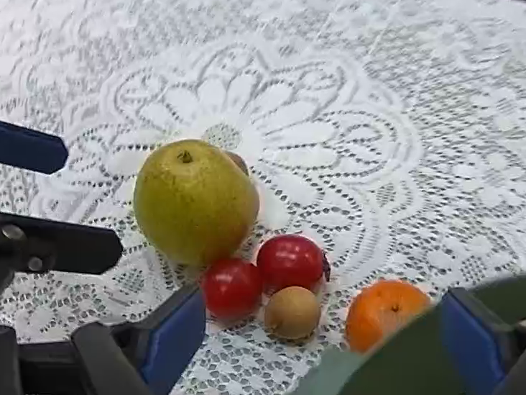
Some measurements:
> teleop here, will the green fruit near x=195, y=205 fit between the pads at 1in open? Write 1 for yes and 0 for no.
0
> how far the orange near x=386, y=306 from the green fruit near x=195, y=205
3.9in
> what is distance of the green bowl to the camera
7.6in
